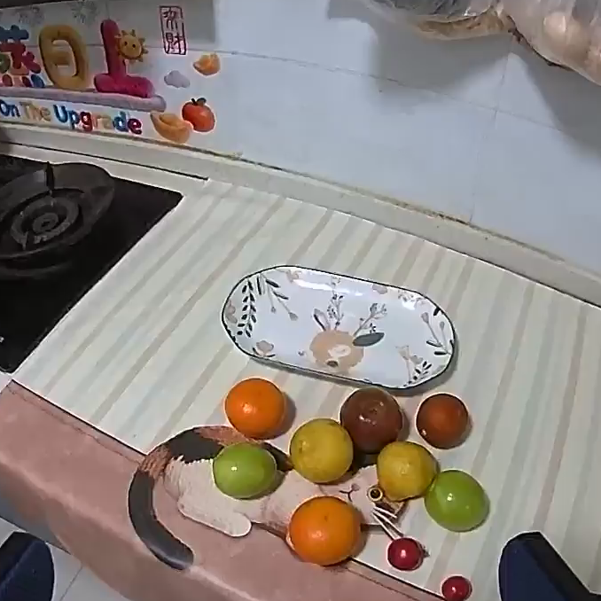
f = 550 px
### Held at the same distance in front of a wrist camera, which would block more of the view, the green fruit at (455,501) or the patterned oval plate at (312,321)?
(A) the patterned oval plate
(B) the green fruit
A

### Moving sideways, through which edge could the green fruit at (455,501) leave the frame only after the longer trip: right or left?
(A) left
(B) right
A

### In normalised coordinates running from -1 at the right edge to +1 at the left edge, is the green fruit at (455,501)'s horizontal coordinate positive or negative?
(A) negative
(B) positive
A

